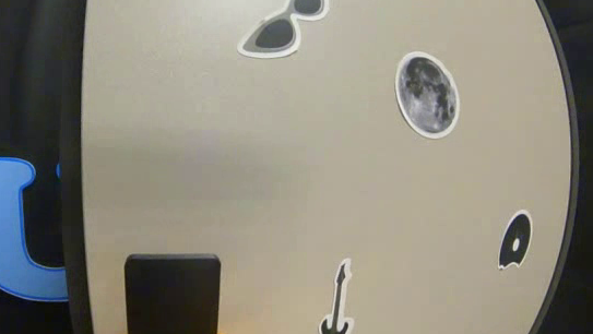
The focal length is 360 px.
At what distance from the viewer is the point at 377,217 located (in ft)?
0.52

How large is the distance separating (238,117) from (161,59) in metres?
0.04

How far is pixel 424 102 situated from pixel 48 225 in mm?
575

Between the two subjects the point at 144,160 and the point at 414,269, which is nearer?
the point at 144,160

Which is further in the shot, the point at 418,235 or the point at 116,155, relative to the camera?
the point at 418,235

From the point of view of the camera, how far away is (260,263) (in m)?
0.14

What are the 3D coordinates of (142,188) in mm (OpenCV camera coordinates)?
(-57, 9, 124)

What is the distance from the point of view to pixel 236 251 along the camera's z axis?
0.14 m

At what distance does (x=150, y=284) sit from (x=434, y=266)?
14.4cm

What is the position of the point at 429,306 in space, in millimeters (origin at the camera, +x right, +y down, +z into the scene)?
(81, 84, 178)

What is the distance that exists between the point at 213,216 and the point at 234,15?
9.5cm

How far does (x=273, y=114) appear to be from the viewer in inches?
5.58

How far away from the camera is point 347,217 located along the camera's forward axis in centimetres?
15.4

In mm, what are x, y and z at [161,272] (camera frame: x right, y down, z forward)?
(-41, 38, 102)

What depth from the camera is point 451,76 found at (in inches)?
7.04

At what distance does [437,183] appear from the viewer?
17.3 centimetres

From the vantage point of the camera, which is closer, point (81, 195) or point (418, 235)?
point (81, 195)

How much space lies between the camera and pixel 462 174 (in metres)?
0.18

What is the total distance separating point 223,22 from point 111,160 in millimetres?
79

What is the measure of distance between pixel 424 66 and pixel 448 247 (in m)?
0.11

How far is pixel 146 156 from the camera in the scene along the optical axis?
0.12 meters
